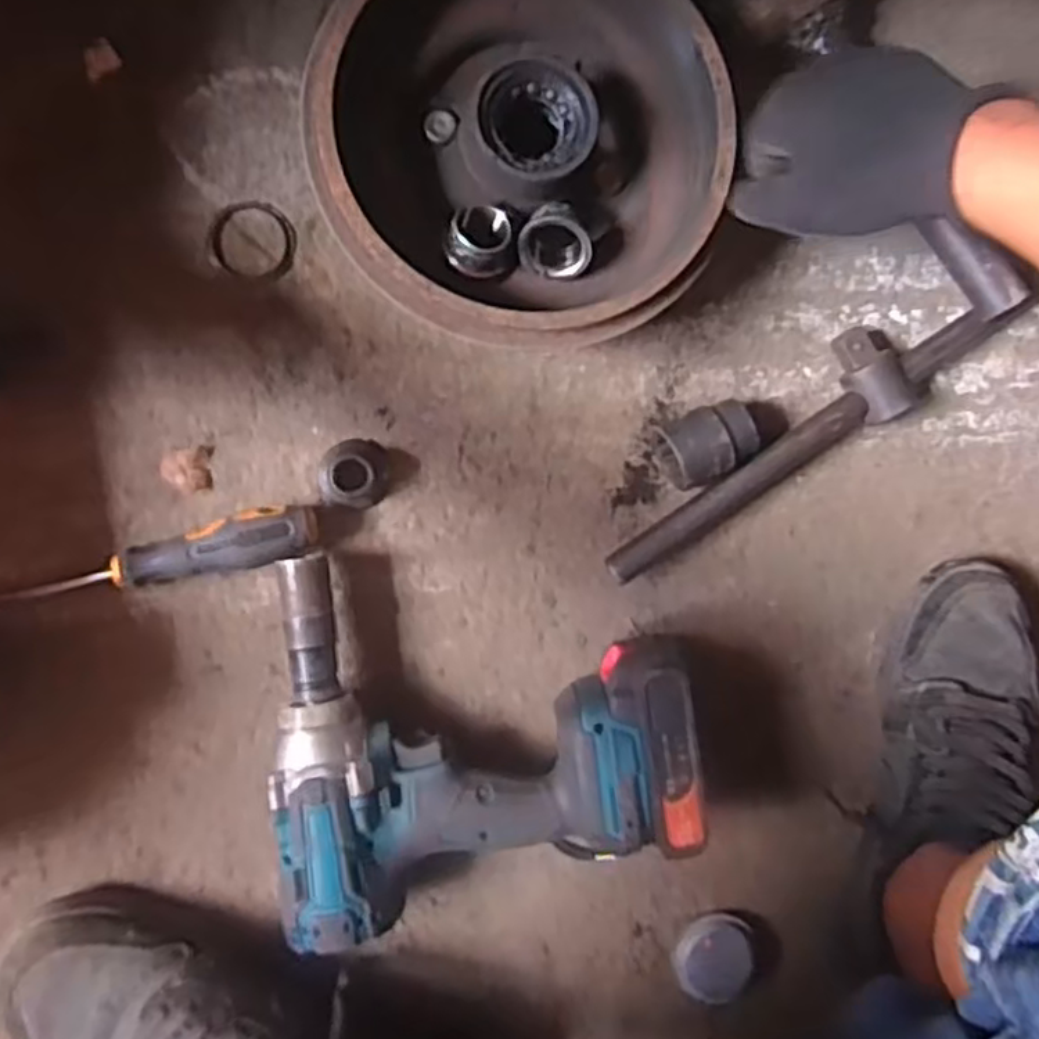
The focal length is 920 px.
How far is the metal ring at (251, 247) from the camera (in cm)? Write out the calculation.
Edge pixels: (205, 242), (297, 242)
Physical size ≈ 5.4 cm
Apparent size = 297 - 205 = 92 px
Distance from the camera = focal length · physical size / apparent size = 920 · 5.4 / 92 = 54.0 cm
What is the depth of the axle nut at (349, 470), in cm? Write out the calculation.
Edge pixels: (317, 474), (391, 474)
Physical size ≈ 4.3 cm
Apparent size = 391 - 317 = 74 px
Distance from the camera = focal length · physical size / apparent size = 920 · 4.3 / 74 = 53.5 cm
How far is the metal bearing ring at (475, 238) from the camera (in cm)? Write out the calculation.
Edge pixels: (479, 205), (479, 281)
Physical size ≈ 4.2 cm
Apparent size = 281 - 205 = 76 px
Distance from the camera = focal length · physical size / apparent size = 920 · 4.2 / 76 = 50.8 cm
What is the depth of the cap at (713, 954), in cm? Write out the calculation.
Edge pixels: (713, 912), (713, 1007)
Physical size ≈ 5.9 cm
Apparent size = 1007 - 912 = 95 px
Distance from the camera = focal length · physical size / apparent size = 920 · 5.9 / 95 = 57.1 cm
